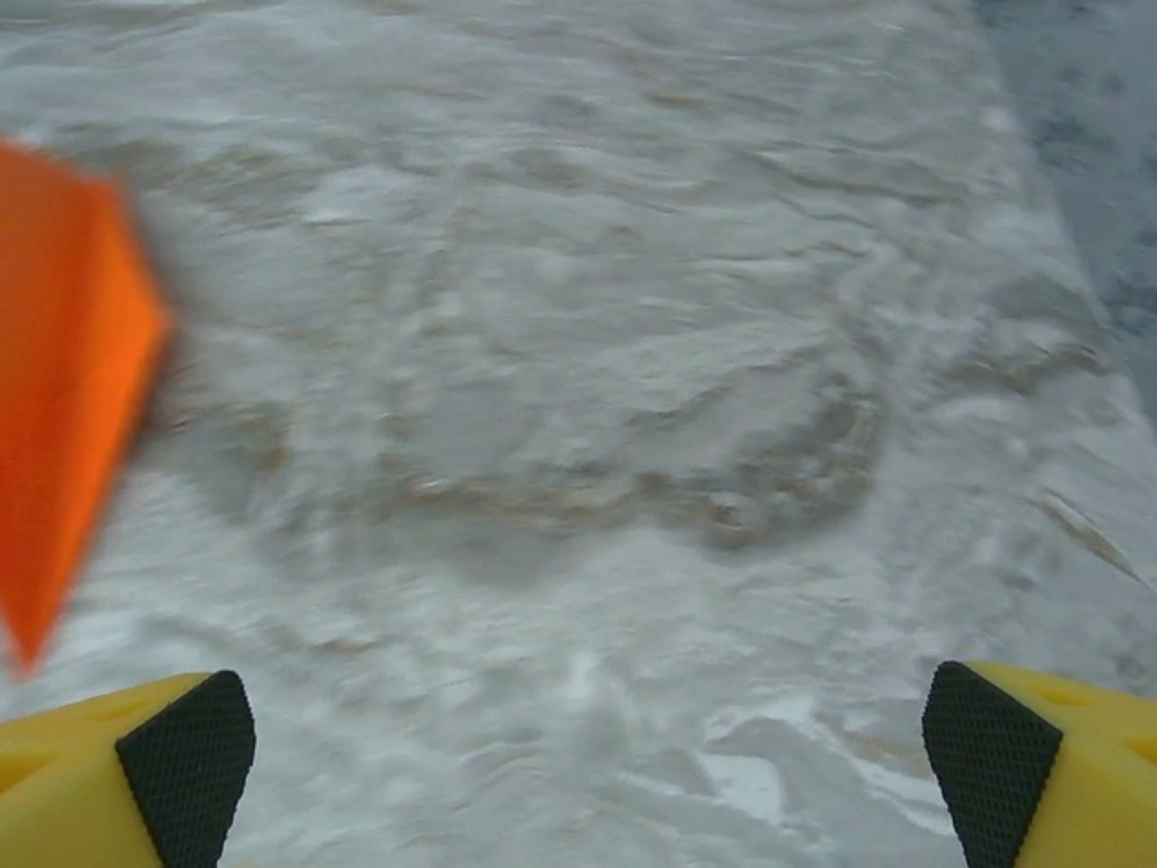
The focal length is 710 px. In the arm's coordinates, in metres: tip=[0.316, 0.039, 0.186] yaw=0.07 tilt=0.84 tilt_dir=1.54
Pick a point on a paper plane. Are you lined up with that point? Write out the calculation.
Paper plane: pixel (64, 360)
Where the gripper would land, going straight down: (539, 720)
Offset right in the image ~ -0.184 m
Offset up in the image ~ 0.132 m
Image right, in the arm's axes = (cos(yaw), sin(yaw)) = (cos(0.07), sin(0.07)) = (0.998, 0.070)
Image up, in the arm's axes = (-sin(yaw), cos(yaw)) = (-0.070, 0.998)
Move = offset right * image right + offset up * image up = -0.184 * (0.998, 0.070) + 0.132 * (-0.070, 0.998) = (-0.193, 0.119) m
New position = tip + move = (0.316, 0.039) + (-0.193, 0.119) = (0.123, 0.158) m
Distance to move = sqrt((-0.193)**2 + 0.119**2) = 0.227 m
Lined up (within 0.02 m)? 0.227 >= 0.02, so no
